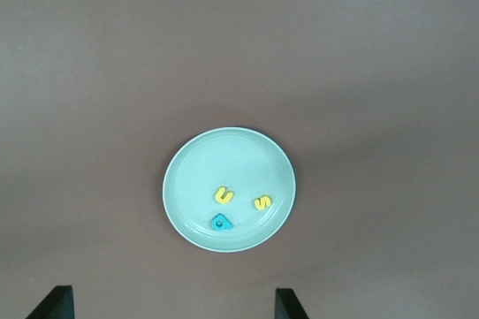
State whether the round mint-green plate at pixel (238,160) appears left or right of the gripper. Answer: right
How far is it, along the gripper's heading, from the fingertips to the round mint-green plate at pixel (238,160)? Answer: ~35.7 cm
